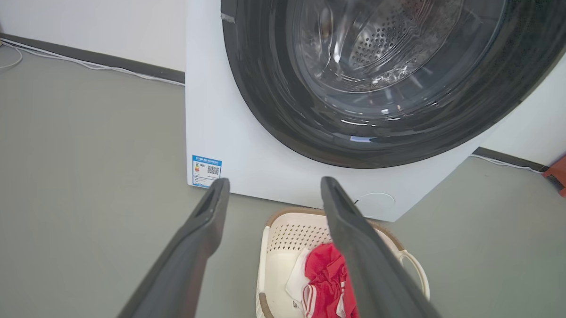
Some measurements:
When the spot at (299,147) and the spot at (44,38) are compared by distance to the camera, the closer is the spot at (299,147).
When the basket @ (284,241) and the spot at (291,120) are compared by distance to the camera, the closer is the spot at (291,120).
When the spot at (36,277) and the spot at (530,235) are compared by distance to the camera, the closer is the spot at (36,277).
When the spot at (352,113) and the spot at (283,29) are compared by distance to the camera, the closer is the spot at (283,29).
